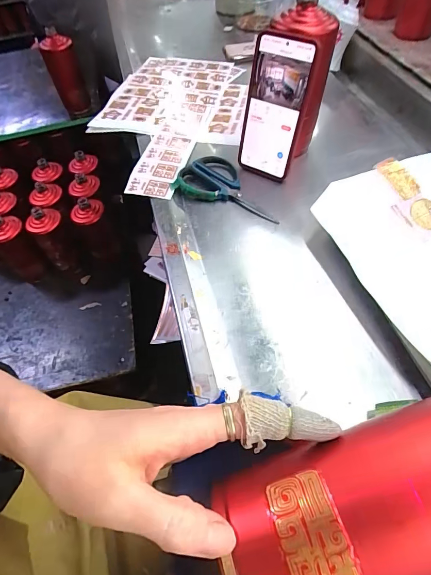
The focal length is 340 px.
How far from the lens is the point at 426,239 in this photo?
413 millimetres

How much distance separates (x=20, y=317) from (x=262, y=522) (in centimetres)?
85.4

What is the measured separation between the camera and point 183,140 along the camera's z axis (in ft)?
1.860

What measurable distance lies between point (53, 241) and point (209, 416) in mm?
742

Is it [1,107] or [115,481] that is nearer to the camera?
[115,481]

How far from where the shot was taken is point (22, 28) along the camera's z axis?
218.0 cm

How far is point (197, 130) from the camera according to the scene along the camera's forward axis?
1.942 ft

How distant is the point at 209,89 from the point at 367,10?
18.19 inches

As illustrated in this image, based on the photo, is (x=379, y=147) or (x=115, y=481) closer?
(x=115, y=481)

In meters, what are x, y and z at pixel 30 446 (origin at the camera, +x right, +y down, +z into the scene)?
(-0.099, 0.085, 0.186)

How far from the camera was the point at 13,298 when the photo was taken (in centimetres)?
88.5

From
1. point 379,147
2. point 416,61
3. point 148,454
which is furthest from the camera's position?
point 416,61

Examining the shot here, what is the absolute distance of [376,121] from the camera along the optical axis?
599 millimetres

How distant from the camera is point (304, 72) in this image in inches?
16.64

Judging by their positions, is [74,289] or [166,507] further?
[74,289]

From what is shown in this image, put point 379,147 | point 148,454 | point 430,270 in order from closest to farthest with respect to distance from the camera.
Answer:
point 148,454
point 430,270
point 379,147

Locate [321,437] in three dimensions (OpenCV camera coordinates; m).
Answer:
(0.059, 0.084, 0.192)

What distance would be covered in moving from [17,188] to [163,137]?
25.20 inches

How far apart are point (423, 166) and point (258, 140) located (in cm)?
21.9

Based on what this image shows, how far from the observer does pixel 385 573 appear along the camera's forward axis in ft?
0.525

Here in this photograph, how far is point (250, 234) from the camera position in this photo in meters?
0.445

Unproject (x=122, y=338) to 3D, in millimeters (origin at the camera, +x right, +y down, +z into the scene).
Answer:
(-215, 118, 799)

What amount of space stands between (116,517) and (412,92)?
704 mm
